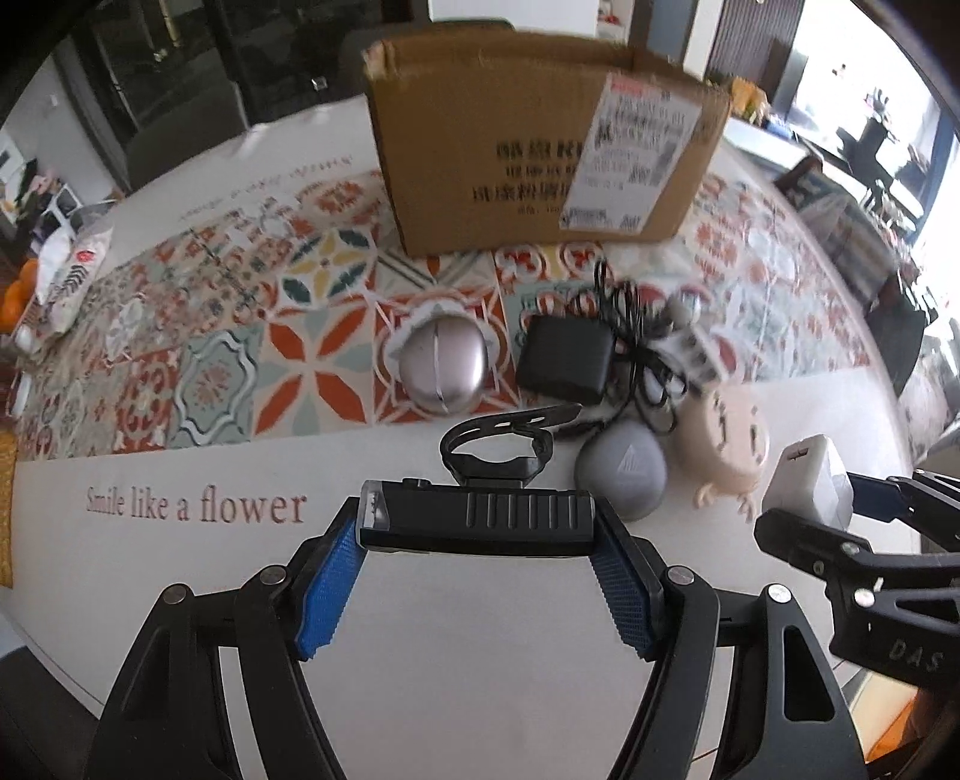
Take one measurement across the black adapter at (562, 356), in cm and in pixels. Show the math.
True size ≈ 5.0 cm
Edge pixels: (523, 348), (609, 366)
Size in pixels = √((609 − 523)² + (366 − 348)²) = 88 px
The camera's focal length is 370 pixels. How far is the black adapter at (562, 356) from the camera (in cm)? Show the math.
Distance = focal length × true size ÷ size in pixels = 370 × 5.0 ÷ 88 = 21.0 cm
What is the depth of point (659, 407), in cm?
18.9
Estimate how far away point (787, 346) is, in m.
0.234
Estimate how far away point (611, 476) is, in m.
0.173
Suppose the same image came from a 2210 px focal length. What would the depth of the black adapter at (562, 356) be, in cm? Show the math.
Distance = focal length × true size ÷ size in pixels = 2210 × 5.0 ÷ 88 = 125.6 cm
